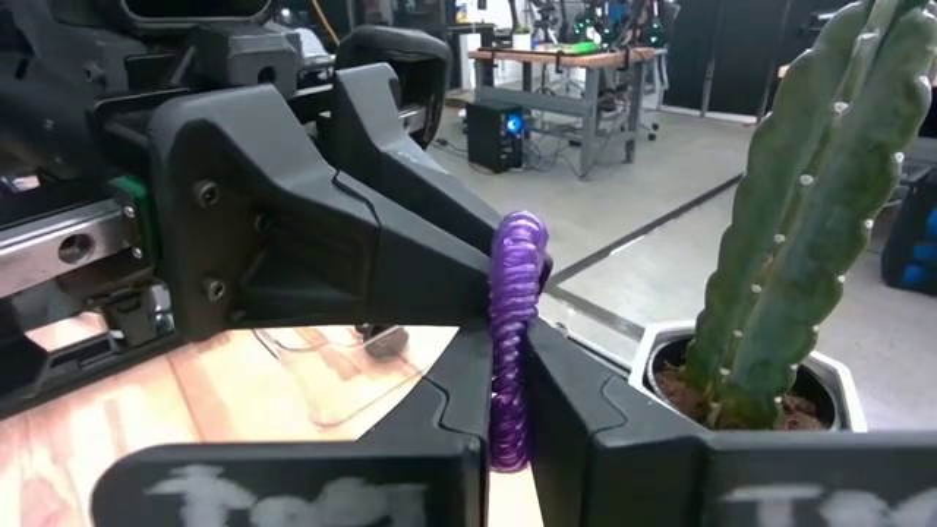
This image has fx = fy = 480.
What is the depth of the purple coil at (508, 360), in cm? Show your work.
Actual size ≈ 5.3 cm
Opposite edges: (500, 470), (521, 213)
Size in the image = √((521 - 500)² + (470 - 213)²) = 258 px
Depth = focal length · actual size / size in the image = 480 · 5.3 / 258 = 9.9 cm
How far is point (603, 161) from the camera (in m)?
3.970
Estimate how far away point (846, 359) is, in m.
1.795
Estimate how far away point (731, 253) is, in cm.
28.0
